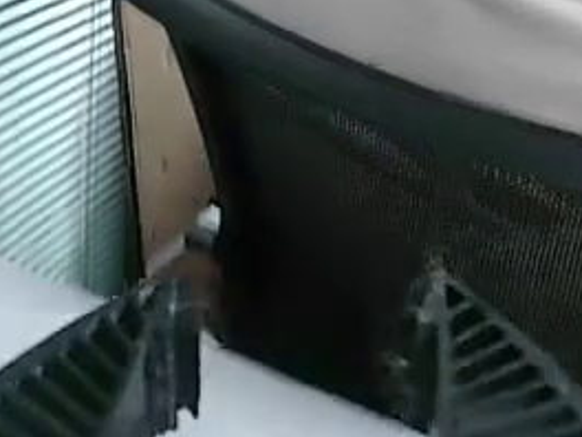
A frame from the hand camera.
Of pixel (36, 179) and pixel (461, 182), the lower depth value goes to pixel (461, 182).
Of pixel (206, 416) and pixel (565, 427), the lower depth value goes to pixel (565, 427).
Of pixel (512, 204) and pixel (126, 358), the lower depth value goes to pixel (126, 358).
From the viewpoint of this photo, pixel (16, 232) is 123.2 cm away.
